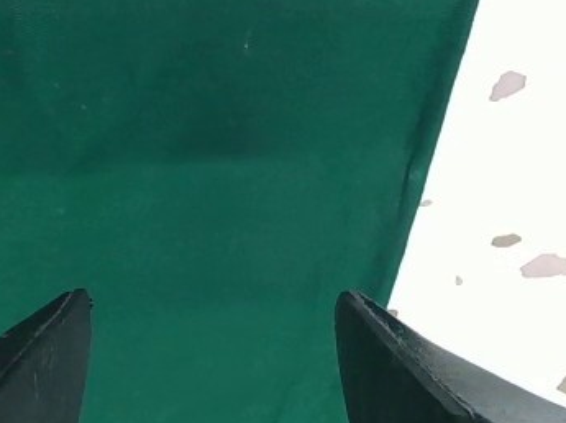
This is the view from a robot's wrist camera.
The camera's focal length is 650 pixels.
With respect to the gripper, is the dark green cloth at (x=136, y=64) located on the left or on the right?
I'd say left.
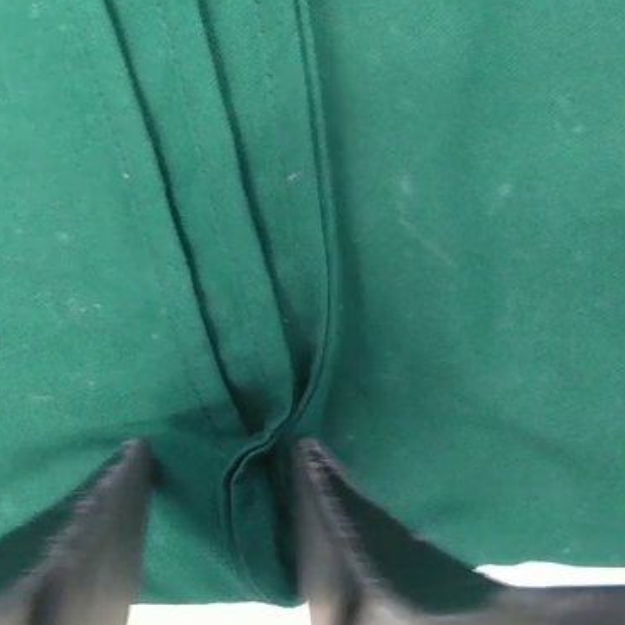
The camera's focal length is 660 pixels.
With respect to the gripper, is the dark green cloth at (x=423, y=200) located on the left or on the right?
I'd say right.
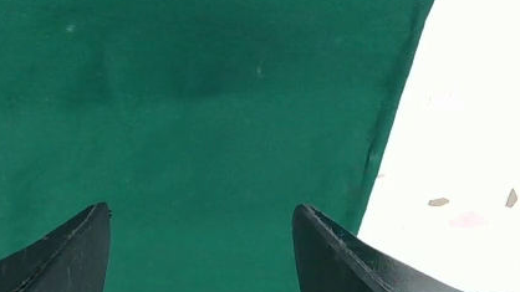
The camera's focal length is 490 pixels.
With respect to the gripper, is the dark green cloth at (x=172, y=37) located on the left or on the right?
I'd say left.
